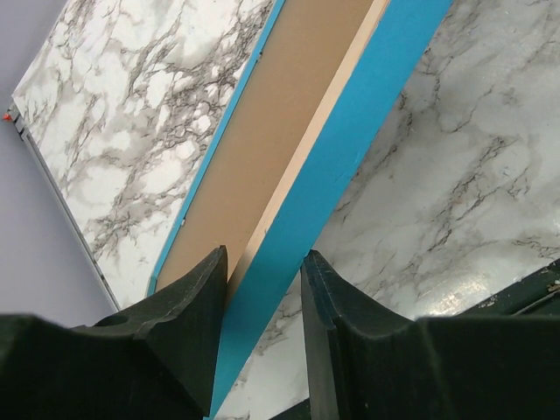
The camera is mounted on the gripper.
Report the depth value at the surface at (213, 128). About 449mm.
Verify: the surface at (97, 232) has smaller depth from the camera than the surface at (194, 156). Return a boolean. False
Along the viewing direction, how far away is the surface at (242, 39)? About 428mm.
how far away is the surface at (143, 245) from the camera in this shot About 506mm.
How distant is the surface at (242, 39) from the surface at (194, 156)? About 160mm.
What's the camera depth reading for the surface at (471, 195)? About 329mm.
The surface at (143, 245) is how far from the surface at (97, 232)? About 102mm.
